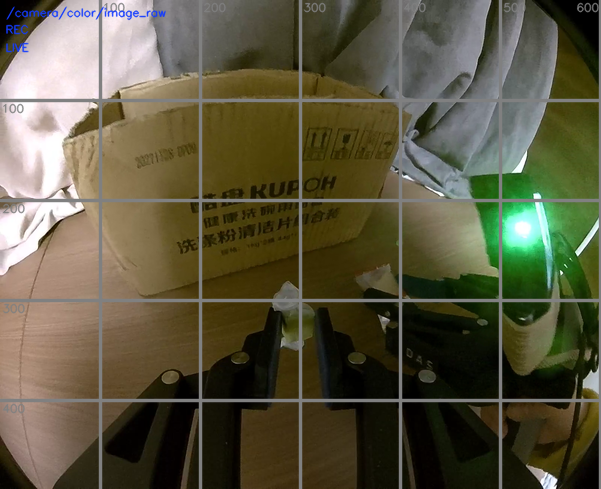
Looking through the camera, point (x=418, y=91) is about 26 cm away.
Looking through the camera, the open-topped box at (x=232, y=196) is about 13 cm away.
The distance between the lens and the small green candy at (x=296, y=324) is 12 cm.
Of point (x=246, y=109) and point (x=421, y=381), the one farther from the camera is point (x=246, y=109).
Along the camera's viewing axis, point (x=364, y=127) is 13 cm out.
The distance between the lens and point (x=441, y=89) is 24 cm.
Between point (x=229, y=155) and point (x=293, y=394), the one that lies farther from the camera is point (x=293, y=394).
